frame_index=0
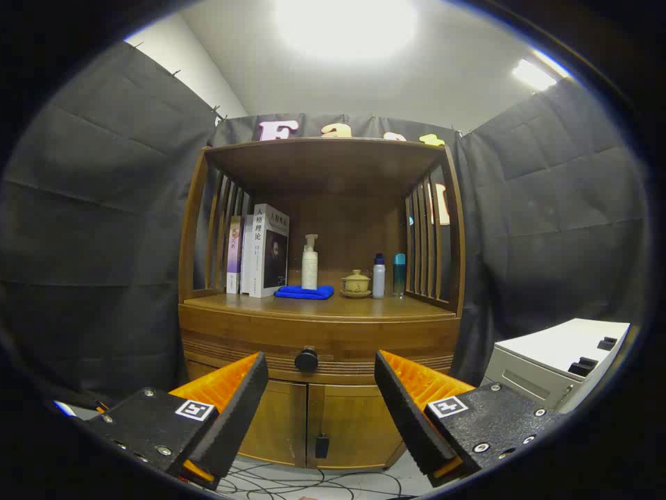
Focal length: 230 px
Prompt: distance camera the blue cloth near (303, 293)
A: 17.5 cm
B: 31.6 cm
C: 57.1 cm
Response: C

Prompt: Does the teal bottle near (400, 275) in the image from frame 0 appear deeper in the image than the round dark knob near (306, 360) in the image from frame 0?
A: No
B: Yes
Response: B

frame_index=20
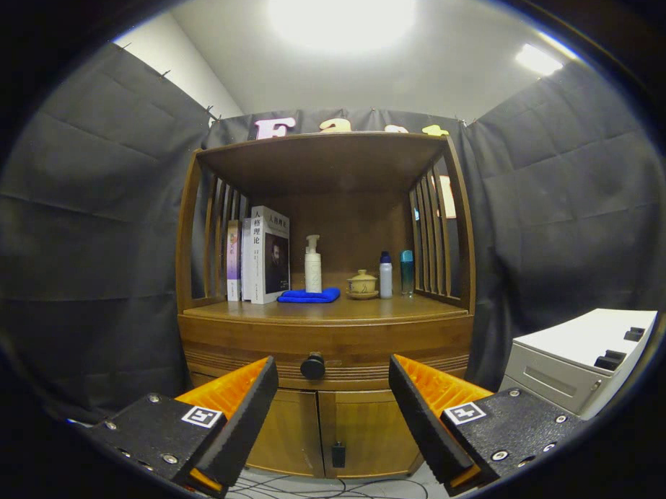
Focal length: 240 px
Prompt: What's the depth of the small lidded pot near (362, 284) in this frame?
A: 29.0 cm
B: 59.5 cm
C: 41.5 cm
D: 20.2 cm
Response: B

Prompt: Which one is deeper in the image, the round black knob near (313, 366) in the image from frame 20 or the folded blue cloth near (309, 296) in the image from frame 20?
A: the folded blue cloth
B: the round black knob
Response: A

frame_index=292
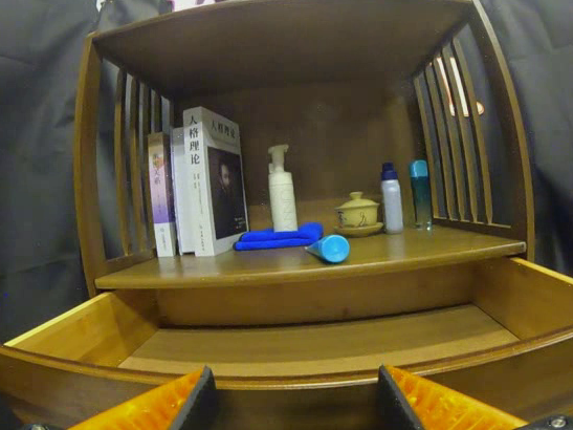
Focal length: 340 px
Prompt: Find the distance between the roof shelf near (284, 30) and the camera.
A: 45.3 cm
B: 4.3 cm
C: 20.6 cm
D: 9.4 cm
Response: A

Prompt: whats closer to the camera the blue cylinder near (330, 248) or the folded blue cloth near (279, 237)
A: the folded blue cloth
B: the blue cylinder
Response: B

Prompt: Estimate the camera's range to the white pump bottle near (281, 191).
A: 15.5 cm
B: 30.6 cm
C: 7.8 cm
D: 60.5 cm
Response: D

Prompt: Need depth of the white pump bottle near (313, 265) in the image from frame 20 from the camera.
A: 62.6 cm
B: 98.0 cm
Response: A

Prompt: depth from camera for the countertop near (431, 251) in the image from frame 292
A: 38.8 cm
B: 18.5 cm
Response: A

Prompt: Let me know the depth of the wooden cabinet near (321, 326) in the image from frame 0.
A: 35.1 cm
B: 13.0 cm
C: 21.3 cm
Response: A

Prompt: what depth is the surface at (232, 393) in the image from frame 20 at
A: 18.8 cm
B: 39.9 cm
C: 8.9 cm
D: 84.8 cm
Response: C

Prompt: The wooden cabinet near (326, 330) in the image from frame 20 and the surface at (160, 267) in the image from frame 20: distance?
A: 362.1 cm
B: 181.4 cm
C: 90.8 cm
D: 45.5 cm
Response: C

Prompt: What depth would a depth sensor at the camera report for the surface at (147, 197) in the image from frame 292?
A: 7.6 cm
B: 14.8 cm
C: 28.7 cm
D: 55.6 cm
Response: D

